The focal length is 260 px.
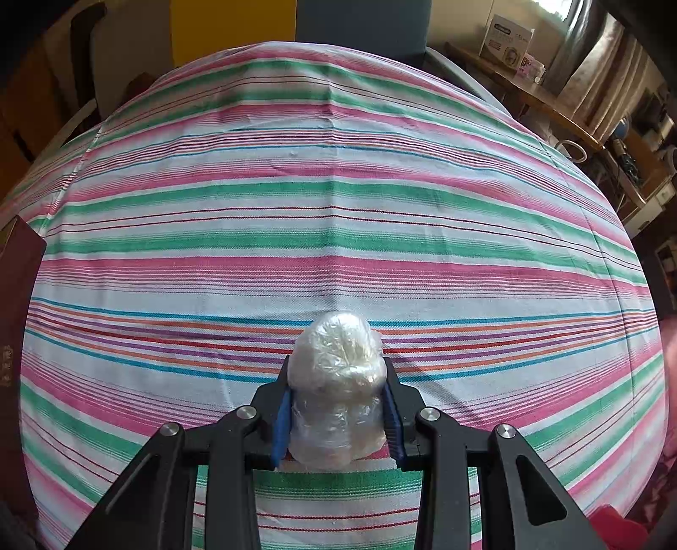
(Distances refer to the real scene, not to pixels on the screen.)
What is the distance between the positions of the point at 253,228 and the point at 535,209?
0.859 feet

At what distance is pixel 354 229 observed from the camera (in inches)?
6.37

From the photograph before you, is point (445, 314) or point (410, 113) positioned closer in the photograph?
point (445, 314)

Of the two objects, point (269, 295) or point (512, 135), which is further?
point (512, 135)

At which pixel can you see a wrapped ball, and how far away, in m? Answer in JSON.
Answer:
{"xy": [338, 380], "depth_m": 0.089}

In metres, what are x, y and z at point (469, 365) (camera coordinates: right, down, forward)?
(0.076, 0.040, 0.133)

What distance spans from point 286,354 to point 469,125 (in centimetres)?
32.9

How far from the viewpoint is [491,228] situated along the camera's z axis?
0.577 feet

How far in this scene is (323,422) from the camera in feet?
0.292

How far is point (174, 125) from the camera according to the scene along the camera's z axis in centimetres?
19.7

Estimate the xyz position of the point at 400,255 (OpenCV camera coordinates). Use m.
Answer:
(0.040, -0.025, 0.158)

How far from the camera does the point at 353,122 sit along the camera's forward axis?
0.691 ft

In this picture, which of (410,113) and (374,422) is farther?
(410,113)

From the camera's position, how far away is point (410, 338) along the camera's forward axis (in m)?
0.137

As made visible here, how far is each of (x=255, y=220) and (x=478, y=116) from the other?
32.5cm

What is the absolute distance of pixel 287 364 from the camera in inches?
4.19

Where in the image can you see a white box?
[505,36]

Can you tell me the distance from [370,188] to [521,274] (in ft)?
0.436

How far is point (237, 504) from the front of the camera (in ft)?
0.136
